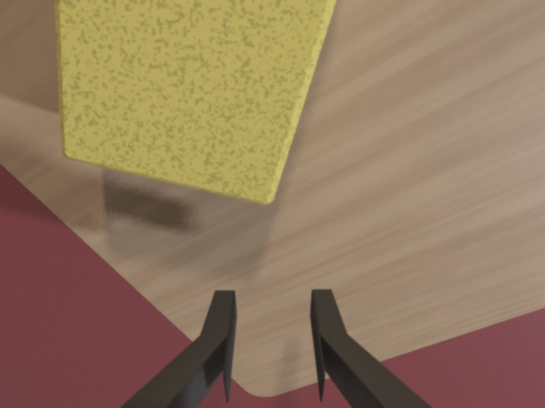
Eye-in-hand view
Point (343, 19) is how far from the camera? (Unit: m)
0.097 m.

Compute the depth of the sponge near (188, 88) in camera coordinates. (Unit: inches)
3.2 in.

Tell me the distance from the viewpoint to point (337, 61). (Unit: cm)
10.2 cm.

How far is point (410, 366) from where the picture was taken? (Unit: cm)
17.8 cm.

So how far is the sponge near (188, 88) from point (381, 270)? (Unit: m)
0.104 m.

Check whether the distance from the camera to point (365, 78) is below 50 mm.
No.

